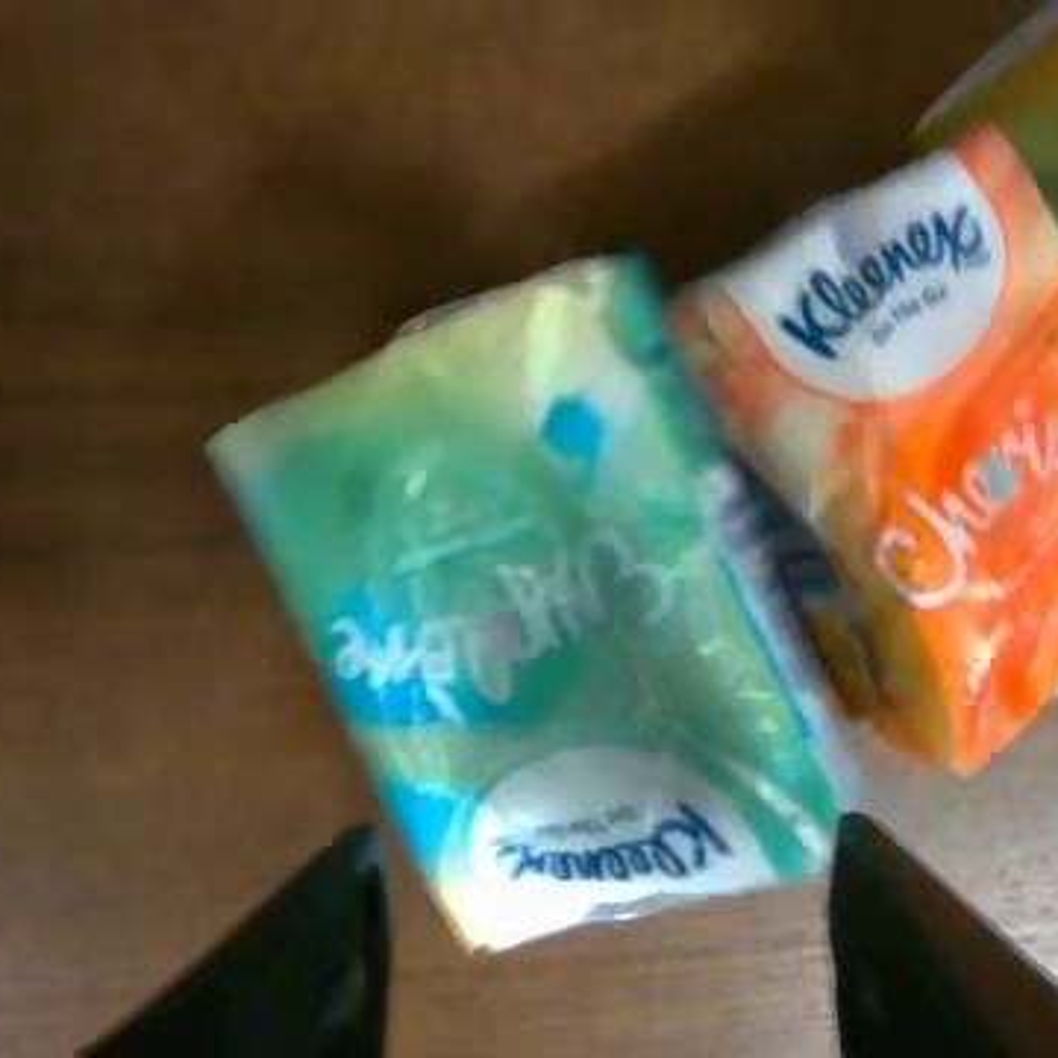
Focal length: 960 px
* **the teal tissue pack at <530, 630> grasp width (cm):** 5.6
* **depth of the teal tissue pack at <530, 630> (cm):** 11.5
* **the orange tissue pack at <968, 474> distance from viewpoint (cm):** 12.4
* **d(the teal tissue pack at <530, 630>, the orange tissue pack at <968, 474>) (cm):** 6.0
